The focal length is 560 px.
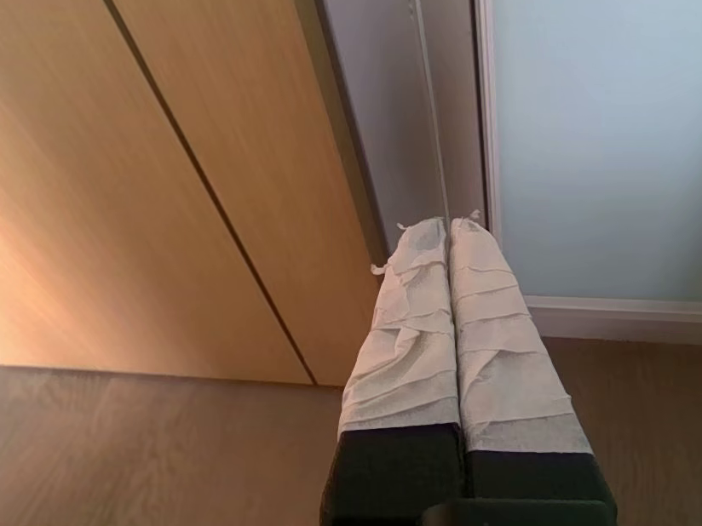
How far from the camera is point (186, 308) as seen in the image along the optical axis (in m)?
0.78

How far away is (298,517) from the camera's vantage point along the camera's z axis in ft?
2.54

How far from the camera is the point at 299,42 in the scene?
433 millimetres

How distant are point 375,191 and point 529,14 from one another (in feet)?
0.88

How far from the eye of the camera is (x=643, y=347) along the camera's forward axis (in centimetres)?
83.9

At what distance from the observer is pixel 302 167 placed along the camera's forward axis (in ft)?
1.75

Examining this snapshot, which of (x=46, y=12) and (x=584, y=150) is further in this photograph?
(x=584, y=150)

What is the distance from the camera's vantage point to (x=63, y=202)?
0.66m

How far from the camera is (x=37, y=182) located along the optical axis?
63.9cm

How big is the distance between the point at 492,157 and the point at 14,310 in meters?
0.77

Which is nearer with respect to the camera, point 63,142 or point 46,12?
point 46,12

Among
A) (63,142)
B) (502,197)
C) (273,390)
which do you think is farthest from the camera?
(273,390)

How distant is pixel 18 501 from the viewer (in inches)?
35.98

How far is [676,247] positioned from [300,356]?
1.787 feet

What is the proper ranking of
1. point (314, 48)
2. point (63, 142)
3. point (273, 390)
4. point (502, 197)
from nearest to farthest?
point (314, 48) < point (63, 142) < point (502, 197) < point (273, 390)

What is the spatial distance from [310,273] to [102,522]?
1.739 feet

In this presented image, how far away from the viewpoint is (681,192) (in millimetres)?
647

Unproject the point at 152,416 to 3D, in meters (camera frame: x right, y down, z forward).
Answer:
(-0.333, 0.260, 0.959)

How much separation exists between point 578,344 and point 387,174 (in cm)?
44.3

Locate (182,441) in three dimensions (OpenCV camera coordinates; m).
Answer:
(-0.269, 0.288, 0.910)

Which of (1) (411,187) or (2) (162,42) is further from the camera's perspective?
(1) (411,187)

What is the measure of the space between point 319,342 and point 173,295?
0.21 m

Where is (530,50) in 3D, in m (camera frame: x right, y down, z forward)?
(0.187, -0.222, 0.568)
